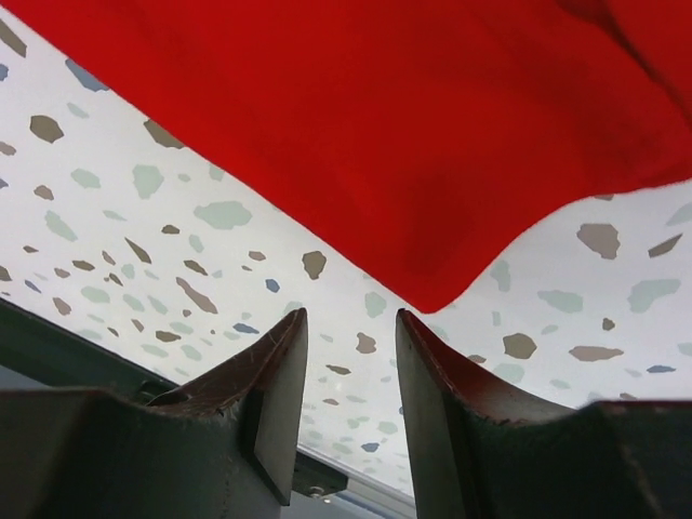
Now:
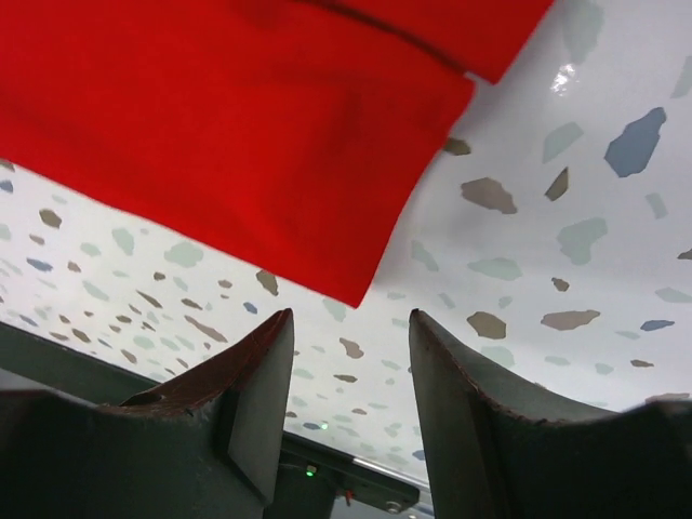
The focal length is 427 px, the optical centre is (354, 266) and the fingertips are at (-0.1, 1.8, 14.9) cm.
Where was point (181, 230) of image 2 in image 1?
[258, 191]
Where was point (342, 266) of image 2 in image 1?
[434, 272]
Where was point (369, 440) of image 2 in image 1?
[323, 429]
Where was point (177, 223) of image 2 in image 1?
[259, 182]
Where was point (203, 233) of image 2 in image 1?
[290, 203]
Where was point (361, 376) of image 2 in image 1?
[359, 371]
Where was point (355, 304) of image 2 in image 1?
[423, 311]
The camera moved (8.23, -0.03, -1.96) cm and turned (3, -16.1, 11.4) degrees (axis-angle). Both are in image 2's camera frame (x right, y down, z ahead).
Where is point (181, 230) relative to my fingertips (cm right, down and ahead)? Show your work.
Same point in image 1: (258, 191)
Lens distortion: small
Corrected for the turn = (258, 191) rotated by (-3, 16.1, -11.4) degrees = (369, 224)
Shift in x = 369 - 181 = 188 px
Pixels from centre = 369 - 354 = 15 px
Depth = (focal length * move right - pixels from centre * move ahead) / shift = (427 * 8.23 - 15 * (-1.96)) / 188 = (3514.21 - (-29.4)) / 188 = 3543.61 / 188 = 18.8 cm
Right of the camera = (x - centre x) * depth / focal length = (181 - 354) * 18.8 / 427 = -7.6 cm
Down from the camera = (y - centre y) * depth / focal length = (230 - 266) * 18.8 / 427 = -1.6 cm
From the fingertips = (right, down, depth) - fingertips = (-7.6, -1.6, 18.8) - (-0.1, 1.8, 14.9) = (-7.5, -3.4, 3.9) cm
Would closing now pinch that exact spot? no
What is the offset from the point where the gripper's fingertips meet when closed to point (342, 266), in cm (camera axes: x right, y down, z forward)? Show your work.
Same point in image 1: (434, 272)
Lens distortion: small
Corrected for the turn = (434, 272) rotated by (-3, 16.1, -11.4) degrees = (570, 266)
Shift in x = 570 - 342 = 228 px
Pixels from centre = 570 - 354 = 216 px
Depth = (focal length * move right - pixels from centre * move ahead) / shift = (427 * 8.23 - 216 * (-1.96)) / 228 = (3514.21 - (-423.36)) / 228 = 3937.57 / 228 = 17.3 cm
Right of the camera = (x - centre x) * depth / focal length = (342 - 354) * 17.3 / 427 = -0.5 cm
Down from the camera = (y - centre y) * depth / focal length = (266 - 266) * 17.3 / 427 = 0.0 cm
From the fingertips = (right, down, depth) - fingertips = (-0.5, 0.0, 17.3) - (-0.1, 1.8, 14.9) = (-0.4, -1.8, 2.4) cm
Would closing now pinch that exact spot? no
